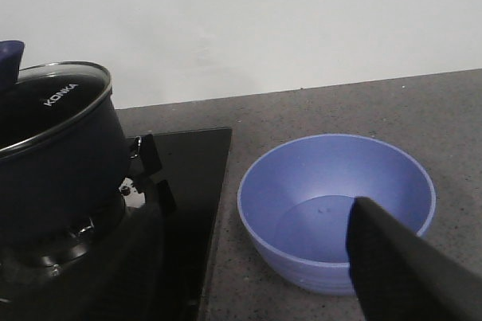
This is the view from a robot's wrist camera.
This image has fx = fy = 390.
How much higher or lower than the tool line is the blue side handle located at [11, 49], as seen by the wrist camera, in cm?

Go 1.3cm up.

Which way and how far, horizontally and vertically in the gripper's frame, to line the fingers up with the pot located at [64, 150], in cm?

Go 14.3cm to the left and 5.3cm down.

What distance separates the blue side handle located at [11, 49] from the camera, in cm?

The depth is 32.2cm.

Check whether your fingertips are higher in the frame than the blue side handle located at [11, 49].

No.

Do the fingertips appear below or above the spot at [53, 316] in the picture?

The fingertips appear above the spot at [53, 316] in the picture.

